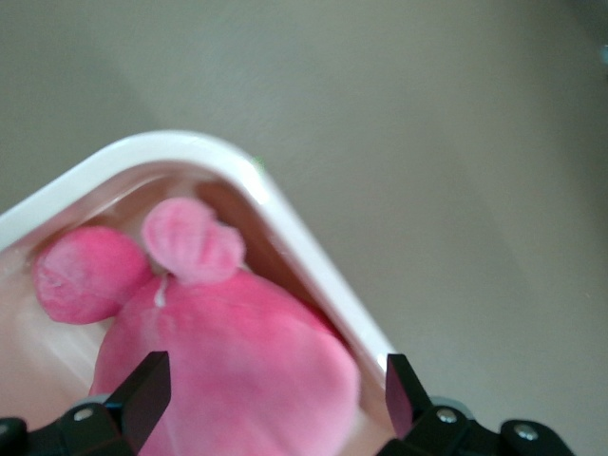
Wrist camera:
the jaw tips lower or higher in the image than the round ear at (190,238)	lower
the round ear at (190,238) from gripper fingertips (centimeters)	9
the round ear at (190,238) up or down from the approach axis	up
